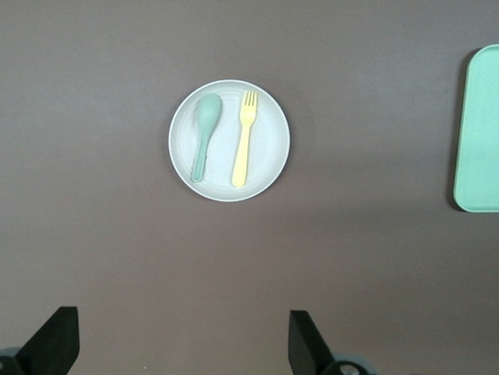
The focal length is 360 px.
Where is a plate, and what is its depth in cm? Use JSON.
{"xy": [270, 133], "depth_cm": 60.3}
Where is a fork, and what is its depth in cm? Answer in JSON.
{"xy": [247, 114], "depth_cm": 59.6}
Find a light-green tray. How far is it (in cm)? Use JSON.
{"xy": [477, 165], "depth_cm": 58.5}
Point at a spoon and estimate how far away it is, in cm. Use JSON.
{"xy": [208, 107], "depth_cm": 59.5}
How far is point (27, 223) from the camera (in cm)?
66.6
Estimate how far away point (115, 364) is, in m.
0.707
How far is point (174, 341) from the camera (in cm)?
68.8
